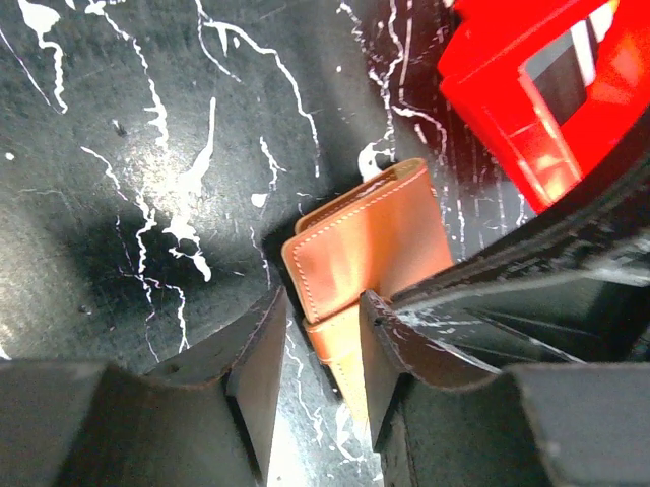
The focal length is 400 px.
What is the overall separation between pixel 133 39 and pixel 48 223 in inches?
2.44

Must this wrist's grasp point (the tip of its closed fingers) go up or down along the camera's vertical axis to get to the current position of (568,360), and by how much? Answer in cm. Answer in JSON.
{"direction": "down", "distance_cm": 1.8}

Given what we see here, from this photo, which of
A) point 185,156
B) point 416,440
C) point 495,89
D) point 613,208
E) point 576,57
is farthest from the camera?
point 576,57

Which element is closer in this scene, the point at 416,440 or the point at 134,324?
the point at 416,440

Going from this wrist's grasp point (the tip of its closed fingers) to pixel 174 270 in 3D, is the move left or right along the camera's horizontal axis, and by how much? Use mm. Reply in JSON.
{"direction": "left", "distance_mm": 52}

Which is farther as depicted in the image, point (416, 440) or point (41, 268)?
point (41, 268)

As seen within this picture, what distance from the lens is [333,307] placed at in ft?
0.542

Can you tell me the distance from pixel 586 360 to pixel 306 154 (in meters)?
0.124

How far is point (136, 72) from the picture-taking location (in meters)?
0.123

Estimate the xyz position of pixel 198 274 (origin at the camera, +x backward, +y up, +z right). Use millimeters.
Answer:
(-145, -10, -47)

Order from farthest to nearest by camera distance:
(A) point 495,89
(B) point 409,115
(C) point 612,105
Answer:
1. (C) point 612,105
2. (B) point 409,115
3. (A) point 495,89

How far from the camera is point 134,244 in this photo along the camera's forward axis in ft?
0.430

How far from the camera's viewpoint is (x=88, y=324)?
0.418ft

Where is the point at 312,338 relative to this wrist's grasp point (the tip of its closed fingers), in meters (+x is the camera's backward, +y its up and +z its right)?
(-0.018, -0.019, -0.004)

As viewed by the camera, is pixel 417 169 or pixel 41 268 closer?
pixel 41 268

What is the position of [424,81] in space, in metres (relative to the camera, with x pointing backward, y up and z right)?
(-0.189, 0.080, 0.047)

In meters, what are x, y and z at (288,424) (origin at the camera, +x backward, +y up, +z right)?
(-0.180, -0.081, -0.017)

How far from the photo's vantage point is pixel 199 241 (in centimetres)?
14.3

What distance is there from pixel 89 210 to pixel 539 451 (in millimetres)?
130

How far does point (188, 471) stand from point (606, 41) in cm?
30.9

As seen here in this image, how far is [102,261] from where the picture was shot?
0.415 ft

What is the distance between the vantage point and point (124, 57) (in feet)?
0.394

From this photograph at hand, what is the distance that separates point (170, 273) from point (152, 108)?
5.6cm

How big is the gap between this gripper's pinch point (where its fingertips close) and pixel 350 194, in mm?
50

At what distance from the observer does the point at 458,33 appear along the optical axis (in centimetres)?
19.2

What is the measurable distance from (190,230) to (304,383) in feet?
0.288

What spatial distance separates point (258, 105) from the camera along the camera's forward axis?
0.146 meters
